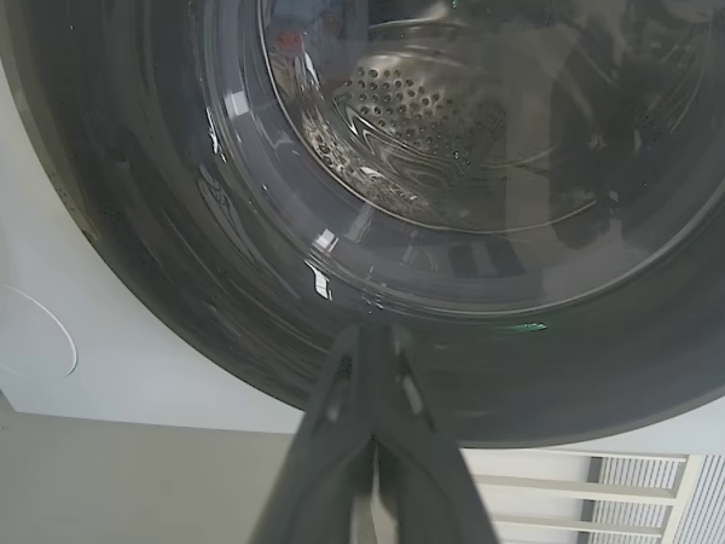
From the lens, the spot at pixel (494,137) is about 0.336 meters away.
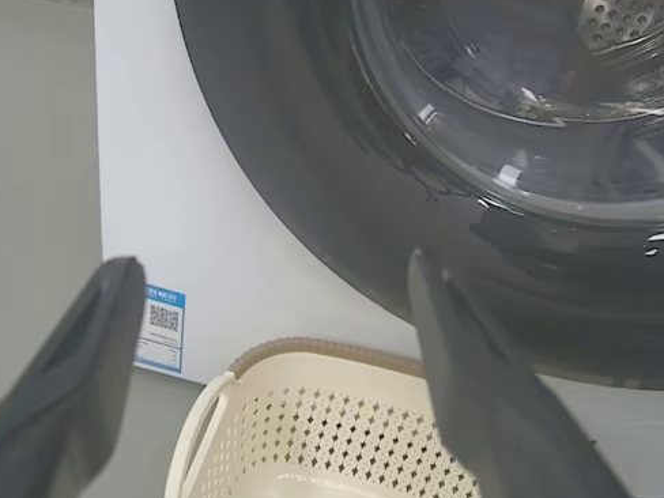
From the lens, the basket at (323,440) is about 0.588 meters away.
